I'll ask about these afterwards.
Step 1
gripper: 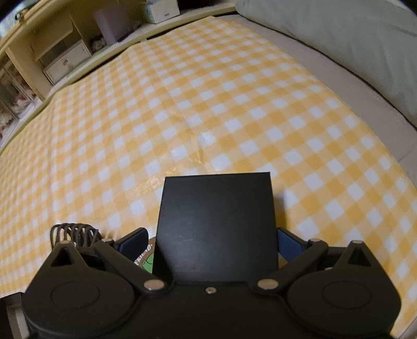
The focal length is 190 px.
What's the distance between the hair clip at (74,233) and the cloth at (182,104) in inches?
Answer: 8.9 inches
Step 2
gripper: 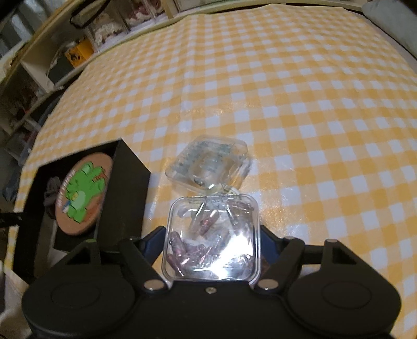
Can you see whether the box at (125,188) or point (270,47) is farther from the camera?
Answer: point (270,47)
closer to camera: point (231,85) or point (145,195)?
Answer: point (145,195)
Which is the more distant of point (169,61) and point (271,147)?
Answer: point (169,61)
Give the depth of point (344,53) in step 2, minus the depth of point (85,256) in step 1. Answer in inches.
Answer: 6.6 inches
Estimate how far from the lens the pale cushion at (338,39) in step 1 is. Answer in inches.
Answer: 9.1 inches
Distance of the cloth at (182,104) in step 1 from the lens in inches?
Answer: 10.5 inches
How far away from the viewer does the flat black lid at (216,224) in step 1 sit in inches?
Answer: 4.9 inches
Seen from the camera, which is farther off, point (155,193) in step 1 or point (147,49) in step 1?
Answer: point (147,49) in step 1
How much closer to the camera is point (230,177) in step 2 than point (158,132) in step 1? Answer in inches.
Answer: 2.4 inches
